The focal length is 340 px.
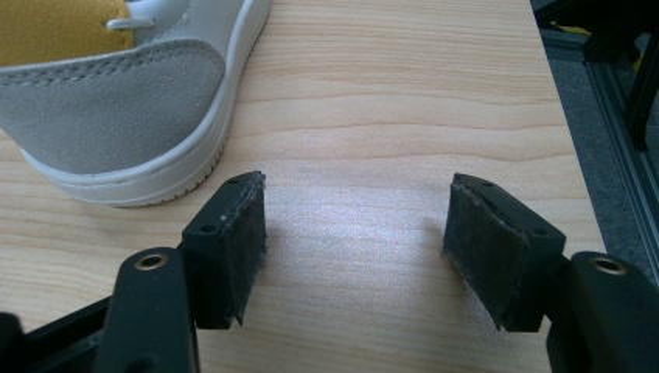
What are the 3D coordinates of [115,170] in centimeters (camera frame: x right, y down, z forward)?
(-5.8, -0.5, 9.1)

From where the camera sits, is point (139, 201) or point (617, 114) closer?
point (139, 201)

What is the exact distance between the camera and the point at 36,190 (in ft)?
0.37

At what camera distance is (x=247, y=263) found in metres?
0.08

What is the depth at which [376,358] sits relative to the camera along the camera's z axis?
3.58 inches

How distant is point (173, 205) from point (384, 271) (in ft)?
0.23

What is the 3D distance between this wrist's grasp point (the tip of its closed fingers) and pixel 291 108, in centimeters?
5.0

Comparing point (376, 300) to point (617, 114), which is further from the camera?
point (617, 114)

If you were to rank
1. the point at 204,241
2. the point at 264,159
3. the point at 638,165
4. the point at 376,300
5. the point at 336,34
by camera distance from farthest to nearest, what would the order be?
the point at 638,165, the point at 336,34, the point at 264,159, the point at 376,300, the point at 204,241

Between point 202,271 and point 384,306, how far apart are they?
0.06 m

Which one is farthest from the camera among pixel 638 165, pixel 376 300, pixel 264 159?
pixel 638 165

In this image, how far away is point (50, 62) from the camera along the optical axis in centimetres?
6.8

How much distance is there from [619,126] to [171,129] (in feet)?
3.89

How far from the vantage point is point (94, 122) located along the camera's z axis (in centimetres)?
7.9

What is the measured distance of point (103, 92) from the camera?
7.5 centimetres

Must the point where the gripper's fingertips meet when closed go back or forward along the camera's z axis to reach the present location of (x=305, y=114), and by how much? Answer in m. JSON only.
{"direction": "forward", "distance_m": 0.018}

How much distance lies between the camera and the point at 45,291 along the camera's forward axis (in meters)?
0.10

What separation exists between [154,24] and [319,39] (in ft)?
0.28

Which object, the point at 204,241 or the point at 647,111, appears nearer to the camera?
the point at 204,241

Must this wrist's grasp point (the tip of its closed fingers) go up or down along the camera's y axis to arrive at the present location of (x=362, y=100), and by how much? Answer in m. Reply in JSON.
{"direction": "up", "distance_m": 0.043}

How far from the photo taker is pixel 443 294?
99 mm

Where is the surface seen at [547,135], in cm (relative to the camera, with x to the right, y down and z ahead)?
(8.3, -2.0, 12.7)

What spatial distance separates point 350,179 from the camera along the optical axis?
117 millimetres

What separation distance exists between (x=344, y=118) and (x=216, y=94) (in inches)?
1.87

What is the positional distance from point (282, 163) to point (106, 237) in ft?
0.20

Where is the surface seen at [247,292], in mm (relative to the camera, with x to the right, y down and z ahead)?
(-18, 24, 77)

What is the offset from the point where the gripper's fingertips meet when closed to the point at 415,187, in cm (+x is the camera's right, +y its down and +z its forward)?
(2.1, -0.8, 0.4)
